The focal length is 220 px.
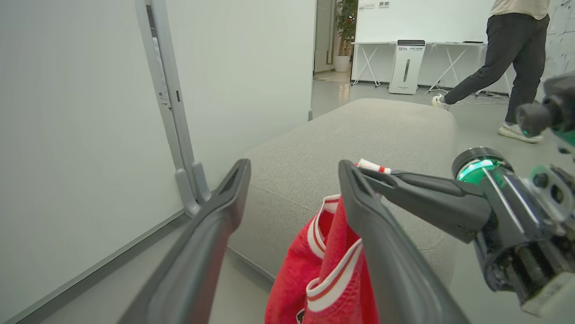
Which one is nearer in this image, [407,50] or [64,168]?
[64,168]

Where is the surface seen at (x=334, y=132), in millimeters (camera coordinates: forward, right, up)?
(708, 150, 76)

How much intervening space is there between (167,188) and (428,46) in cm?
370.0

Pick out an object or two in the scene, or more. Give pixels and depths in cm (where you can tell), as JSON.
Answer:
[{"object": "seat", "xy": [359, 135], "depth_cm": 67.7}, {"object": "person", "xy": [508, 54], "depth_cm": 148.4}, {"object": "garment", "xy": [323, 270]}]

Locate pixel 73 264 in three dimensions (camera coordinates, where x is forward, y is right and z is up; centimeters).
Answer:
(54.7, -56.5, -28.7)

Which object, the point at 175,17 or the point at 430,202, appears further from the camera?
the point at 175,17

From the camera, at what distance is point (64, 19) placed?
17.19 inches

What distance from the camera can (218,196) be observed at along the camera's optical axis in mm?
84

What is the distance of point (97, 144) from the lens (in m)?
0.544

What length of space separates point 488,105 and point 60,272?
11.868 ft

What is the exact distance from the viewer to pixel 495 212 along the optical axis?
0.120 meters

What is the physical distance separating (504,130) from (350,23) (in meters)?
3.343

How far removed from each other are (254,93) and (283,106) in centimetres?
25.9

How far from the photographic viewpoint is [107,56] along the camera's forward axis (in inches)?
20.50

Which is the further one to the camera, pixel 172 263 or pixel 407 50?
pixel 407 50

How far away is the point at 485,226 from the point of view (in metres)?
0.121

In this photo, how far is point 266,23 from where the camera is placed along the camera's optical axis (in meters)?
0.966

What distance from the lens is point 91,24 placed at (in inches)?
18.84
